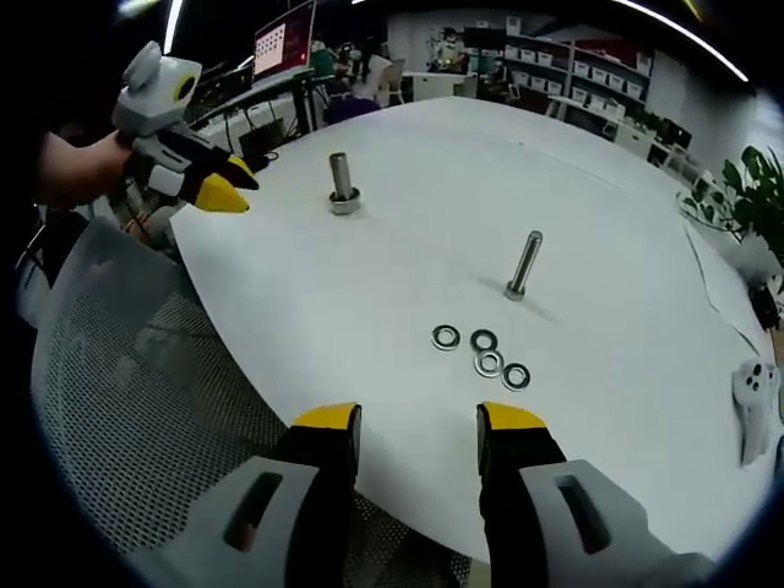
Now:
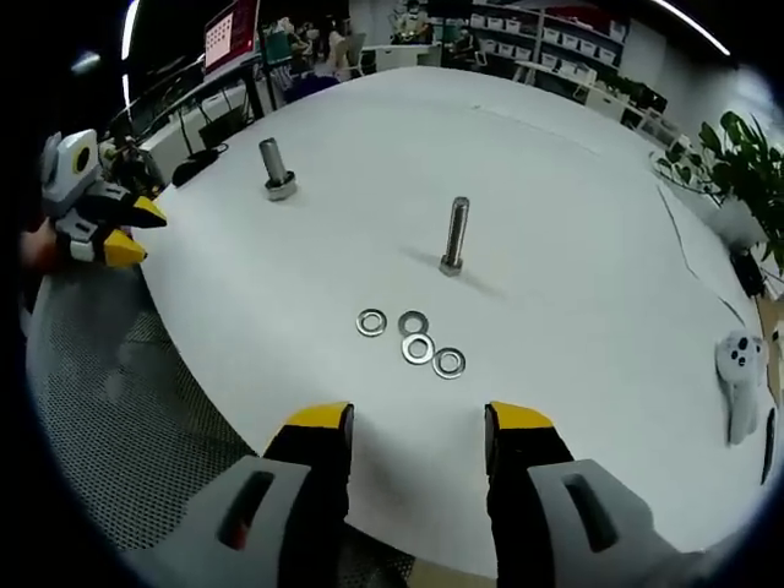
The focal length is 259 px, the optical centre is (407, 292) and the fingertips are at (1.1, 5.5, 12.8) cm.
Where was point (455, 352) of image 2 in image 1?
[521, 367]
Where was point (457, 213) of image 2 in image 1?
[531, 245]
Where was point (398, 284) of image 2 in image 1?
[467, 305]
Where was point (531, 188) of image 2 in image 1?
[575, 225]
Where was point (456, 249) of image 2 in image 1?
[523, 277]
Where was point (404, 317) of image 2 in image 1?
[476, 335]
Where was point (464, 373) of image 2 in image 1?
[528, 386]
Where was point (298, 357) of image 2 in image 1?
[371, 365]
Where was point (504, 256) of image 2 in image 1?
[558, 286]
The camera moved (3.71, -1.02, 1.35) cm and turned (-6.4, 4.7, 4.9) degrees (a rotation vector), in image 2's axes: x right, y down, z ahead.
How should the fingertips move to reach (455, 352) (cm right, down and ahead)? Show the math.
Match in image 1: (521, 367)
Lens distortion: too large to triangulate
Depth by eye ≈ 15.6 cm
Right of the camera = (x − centre x) × depth ÷ focal length = (455 − 407) × 15.6 ÷ 259 = 2.9 cm
Down from the camera = (y − centre y) × depth ÷ focal length = (352 − 292) × 15.6 ÷ 259 = 3.6 cm
Offset = (right, down, depth) − fingertips = (2.9, 3.6, 15.6) − (1.1, 5.5, 12.8) = (1.8, -1.9, 2.8) cm
If I closed now, would that point be between the fingertips? no
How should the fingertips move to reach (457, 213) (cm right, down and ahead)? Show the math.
Match in image 1: (531, 245)
Lens distortion: too large to triangulate
Depth by eye ≈ 14.5 cm
Right of the camera ≈ 3.0 cm
Down from the camera ≈ -4.6 cm
Offset = (right, down, depth) − fingertips = (3.0, -4.6, 14.5) − (1.1, 5.5, 12.8) = (1.9, -10.1, 1.7) cm
If I closed now, would that point be between the fingertips? no
